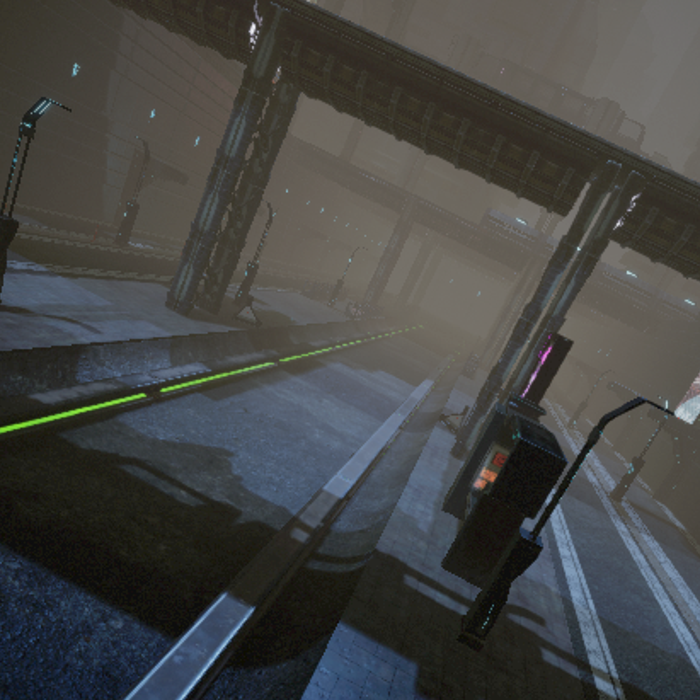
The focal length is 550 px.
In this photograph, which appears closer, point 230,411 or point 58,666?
point 58,666

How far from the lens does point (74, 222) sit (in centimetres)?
3312

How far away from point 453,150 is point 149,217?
2777 cm

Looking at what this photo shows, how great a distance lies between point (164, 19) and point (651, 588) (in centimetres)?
2786

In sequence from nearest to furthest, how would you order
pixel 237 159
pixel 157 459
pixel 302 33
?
pixel 157 459, pixel 302 33, pixel 237 159

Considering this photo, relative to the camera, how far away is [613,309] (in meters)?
51.1

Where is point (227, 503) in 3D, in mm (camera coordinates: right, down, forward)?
(-2994, 3849, 13319)

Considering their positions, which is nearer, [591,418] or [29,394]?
[29,394]

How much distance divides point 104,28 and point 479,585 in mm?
33366

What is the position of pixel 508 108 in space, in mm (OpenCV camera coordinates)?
(5594, -8224, 19908)

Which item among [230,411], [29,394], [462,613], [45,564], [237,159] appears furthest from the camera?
[237,159]

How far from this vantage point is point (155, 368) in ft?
62.9

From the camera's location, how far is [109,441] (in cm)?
1388

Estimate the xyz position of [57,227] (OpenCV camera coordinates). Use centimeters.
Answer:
(-1461, -587, 2982)

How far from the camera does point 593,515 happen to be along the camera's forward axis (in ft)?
72.4

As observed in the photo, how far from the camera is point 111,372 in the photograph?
17.1 metres

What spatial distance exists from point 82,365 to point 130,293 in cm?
814

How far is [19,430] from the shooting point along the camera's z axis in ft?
40.7

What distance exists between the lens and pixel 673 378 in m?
40.5

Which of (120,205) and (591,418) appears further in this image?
(591,418)

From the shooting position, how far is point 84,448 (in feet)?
43.0

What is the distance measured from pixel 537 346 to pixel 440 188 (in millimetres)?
61775

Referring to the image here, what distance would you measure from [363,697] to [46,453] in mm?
8812
